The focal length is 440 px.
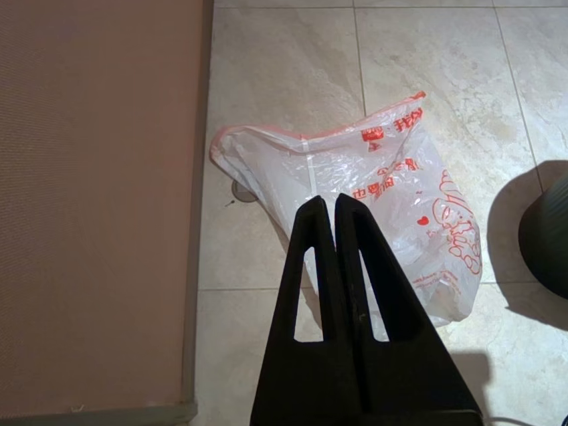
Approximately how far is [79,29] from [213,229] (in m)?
0.428

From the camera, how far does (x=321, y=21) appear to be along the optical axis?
96.4 centimetres

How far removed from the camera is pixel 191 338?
24.80 inches

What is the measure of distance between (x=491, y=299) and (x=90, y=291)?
609mm

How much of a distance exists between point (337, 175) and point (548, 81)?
0.530 metres

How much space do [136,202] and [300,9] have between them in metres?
0.716

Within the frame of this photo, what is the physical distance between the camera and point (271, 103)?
86.1 cm

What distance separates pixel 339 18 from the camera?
3.183 feet

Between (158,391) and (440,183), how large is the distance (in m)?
0.491

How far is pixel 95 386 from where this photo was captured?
0.341 m

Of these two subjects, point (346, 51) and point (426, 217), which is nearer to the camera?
point (426, 217)

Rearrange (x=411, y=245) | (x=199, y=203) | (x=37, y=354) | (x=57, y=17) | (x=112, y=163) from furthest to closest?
(x=199, y=203)
(x=411, y=245)
(x=112, y=163)
(x=57, y=17)
(x=37, y=354)

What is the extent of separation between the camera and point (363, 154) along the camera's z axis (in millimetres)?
762

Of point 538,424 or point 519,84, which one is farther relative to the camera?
point 519,84

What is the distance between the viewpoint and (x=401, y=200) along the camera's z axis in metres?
0.654

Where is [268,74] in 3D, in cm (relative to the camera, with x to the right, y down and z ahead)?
(-3.1, -28.0, 89.3)

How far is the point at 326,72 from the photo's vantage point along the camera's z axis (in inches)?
35.44

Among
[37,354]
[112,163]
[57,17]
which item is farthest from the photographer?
[112,163]

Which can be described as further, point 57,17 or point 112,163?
point 112,163

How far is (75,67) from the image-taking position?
33.2 cm

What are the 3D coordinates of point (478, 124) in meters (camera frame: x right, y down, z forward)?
(0.382, -0.175, 0.853)

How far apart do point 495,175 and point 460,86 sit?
213 millimetres

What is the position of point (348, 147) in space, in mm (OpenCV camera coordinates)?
(113, -115, 768)
